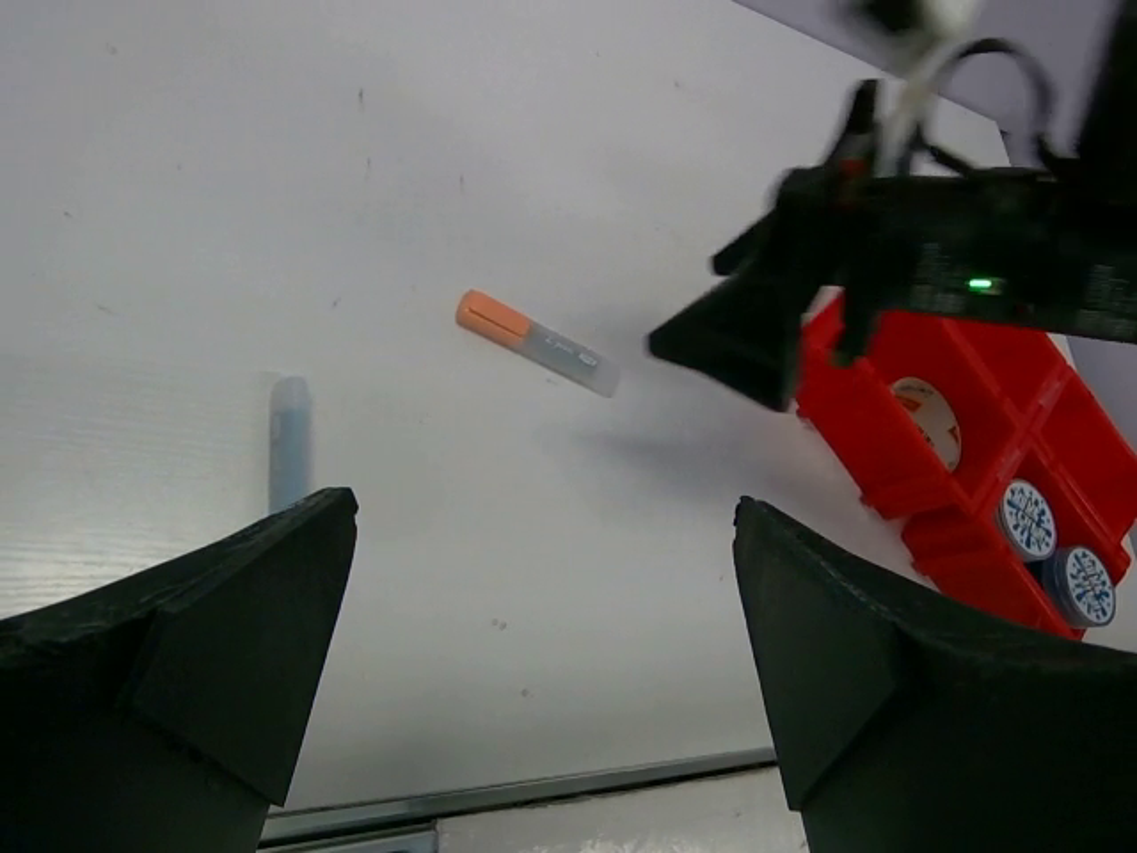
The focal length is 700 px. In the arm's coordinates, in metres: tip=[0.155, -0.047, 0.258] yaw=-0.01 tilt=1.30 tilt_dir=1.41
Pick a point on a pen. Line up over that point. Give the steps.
Pen: at (288, 441)
Going straight down, the gripper lands at: (334, 626)
Offset right in the image ≈ -0.037 m
Offset up in the image ≈ 0.093 m
Image right, in the arm's axes = (cos(yaw), sin(yaw)) = (cos(-0.01), sin(-0.01)) = (1.000, -0.010)
Image up, in the arm's axes = (-sin(yaw), cos(yaw)) = (0.010, 1.000)
Move = offset right × image right + offset up × image up = -0.037 × (1.000, -0.010) + 0.093 × (0.010, 1.000) = (-0.036, 0.093) m
Goal = tip + move = (0.155, -0.047) + (-0.036, 0.093) = (0.119, 0.046) m
Distance to move = √((-0.036)² + 0.093²) = 0.100 m
Lined up already (within 0.02 m)? 0.100 ≥ 0.02, so no
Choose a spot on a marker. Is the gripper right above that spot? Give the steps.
Marker: at (533, 342)
Going straight down, the gripper lands at: (334, 626)
Offset right in the image ≈ 0.100 m
Offset up in the image ≈ 0.184 m
Image right, in the arm's axes = (cos(yaw), sin(yaw)) = (cos(-0.01), sin(-0.01)) = (1.000, -0.010)
Image up, in the arm's axes = (-sin(yaw), cos(yaw)) = (0.010, 1.000)
Move = offset right × image right + offset up × image up = 0.100 × (1.000, -0.010) + 0.184 × (0.010, 1.000) = (0.102, 0.183) m
Goal = tip + move = (0.155, -0.047) + (0.102, 0.183) = (0.257, 0.136) m
Distance to move = √(0.102² + 0.183²) = 0.210 m
Lined up (within 0.02 m)? 0.210 ≥ 0.02, so no
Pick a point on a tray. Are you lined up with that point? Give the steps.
Tray: at (853, 400)
Going straight down, the gripper lands at: (334, 626)
Offset right in the image ≈ 0.340 m
Offset up in the image ≈ 0.175 m
Image right, in the arm's axes = (cos(yaw), sin(yaw)) = (cos(-0.01), sin(-0.01)) = (1.000, -0.010)
Image up, in the arm's axes = (-sin(yaw), cos(yaw)) = (0.010, 1.000)
Move = offset right × image right + offset up × image up = 0.340 × (1.000, -0.010) + 0.175 × (0.010, 1.000) = (0.342, 0.172) m
Goal = tip + move = (0.155, -0.047) + (0.342, 0.172) = (0.497, 0.125) m
Distance to move = √(0.342² + 0.172²) = 0.383 m
Lined up (within 0.02 m)? 0.383 ≥ 0.02, so no
